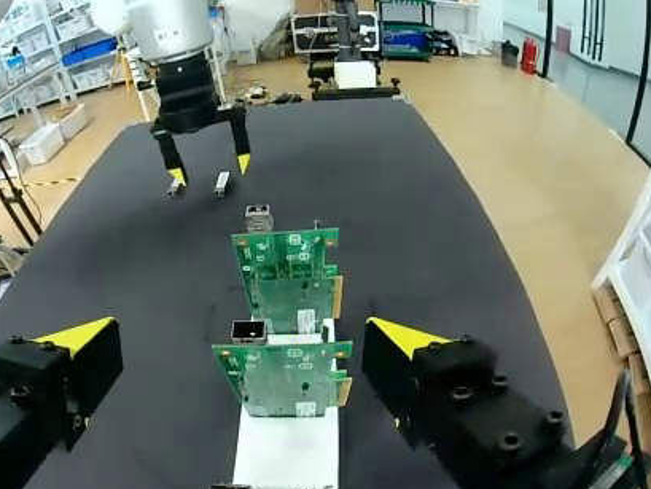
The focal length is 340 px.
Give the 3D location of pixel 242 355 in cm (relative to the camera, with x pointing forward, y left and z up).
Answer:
(15.2, 3.7, -5.4)

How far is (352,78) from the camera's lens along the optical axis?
7.361ft

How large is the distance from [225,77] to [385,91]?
177.9cm

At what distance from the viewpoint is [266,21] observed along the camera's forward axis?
123.45 inches

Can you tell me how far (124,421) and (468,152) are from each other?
2.117 m

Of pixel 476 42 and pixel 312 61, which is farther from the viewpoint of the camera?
pixel 476 42

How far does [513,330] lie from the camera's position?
305 mm

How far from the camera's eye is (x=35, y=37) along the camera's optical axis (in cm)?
253.0

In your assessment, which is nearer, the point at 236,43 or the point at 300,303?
the point at 300,303

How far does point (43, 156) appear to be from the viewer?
2.072 m

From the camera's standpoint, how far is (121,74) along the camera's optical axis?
313.3 centimetres

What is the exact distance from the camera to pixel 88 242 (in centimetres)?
39.5

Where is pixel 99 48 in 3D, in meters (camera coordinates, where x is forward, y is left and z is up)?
(2.682, 2.478, 2.216)

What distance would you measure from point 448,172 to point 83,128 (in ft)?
11.210

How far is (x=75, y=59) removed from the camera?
272.4 cm

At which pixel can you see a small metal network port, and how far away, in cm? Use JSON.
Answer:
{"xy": [249, 332], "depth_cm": 14.7}

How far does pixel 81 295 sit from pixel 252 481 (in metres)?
0.298

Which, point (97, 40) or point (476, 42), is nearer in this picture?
point (97, 40)
